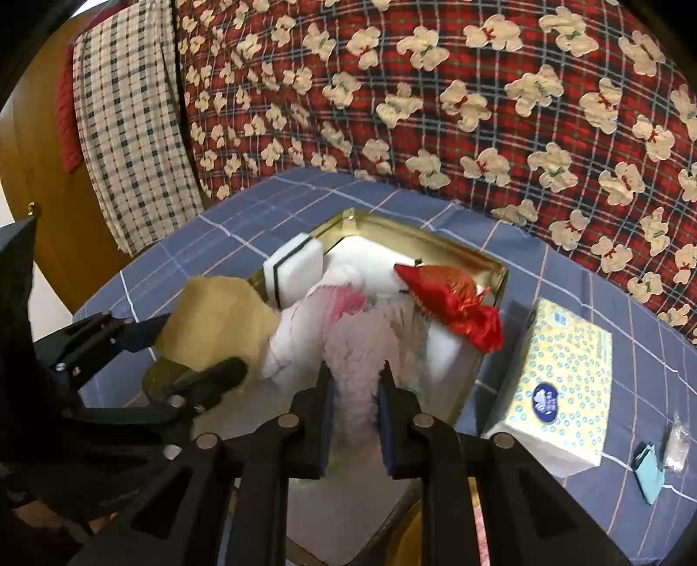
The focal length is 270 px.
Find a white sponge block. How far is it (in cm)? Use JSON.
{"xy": [294, 266], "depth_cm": 21.7}
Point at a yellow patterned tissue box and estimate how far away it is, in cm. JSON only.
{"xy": [562, 383], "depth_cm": 13.4}
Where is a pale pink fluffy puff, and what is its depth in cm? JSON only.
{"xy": [362, 348], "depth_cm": 11.1}
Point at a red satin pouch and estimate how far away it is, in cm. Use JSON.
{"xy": [453, 296], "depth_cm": 17.6}
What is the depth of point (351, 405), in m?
0.100
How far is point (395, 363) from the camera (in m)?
0.114
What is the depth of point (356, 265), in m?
0.290
